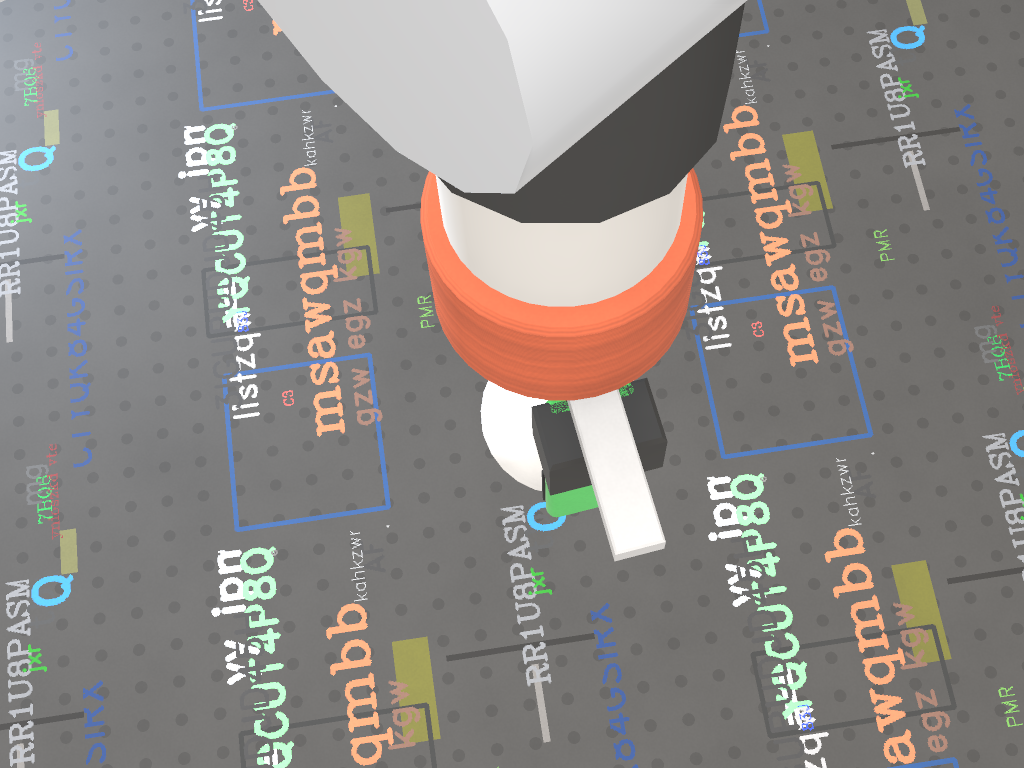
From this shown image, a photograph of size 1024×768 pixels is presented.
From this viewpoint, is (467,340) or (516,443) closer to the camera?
(467,340)

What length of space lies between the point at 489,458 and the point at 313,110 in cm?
16.1

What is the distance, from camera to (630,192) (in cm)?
24.4

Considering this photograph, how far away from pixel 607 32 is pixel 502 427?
0.23 metres

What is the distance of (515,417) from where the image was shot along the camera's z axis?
1.281 feet

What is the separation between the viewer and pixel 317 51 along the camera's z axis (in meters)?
0.21

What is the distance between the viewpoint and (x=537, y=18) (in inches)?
6.34

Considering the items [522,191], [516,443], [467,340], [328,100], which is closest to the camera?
[522,191]

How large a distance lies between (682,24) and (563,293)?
4.17 inches

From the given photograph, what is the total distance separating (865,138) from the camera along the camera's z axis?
22.51 inches

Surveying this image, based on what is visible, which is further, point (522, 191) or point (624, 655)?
point (624, 655)

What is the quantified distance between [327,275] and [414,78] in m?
0.37

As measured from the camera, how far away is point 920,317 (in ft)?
1.78

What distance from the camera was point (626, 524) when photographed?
1.026 feet

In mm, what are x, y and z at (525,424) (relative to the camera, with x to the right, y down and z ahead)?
(4, 11, 389)

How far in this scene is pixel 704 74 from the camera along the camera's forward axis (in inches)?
8.88

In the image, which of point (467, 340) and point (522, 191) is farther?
point (467, 340)

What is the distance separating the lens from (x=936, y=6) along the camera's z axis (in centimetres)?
59.4

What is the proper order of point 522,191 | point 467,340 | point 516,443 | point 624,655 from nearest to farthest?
point 522,191
point 467,340
point 516,443
point 624,655

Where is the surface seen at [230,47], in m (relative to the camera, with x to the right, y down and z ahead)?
(-0.113, -0.135, 0.593)

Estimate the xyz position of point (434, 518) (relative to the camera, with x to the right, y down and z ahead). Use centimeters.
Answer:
(-2.7, 4.7, 51.8)

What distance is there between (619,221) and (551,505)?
140 millimetres

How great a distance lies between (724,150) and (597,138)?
14.08 inches
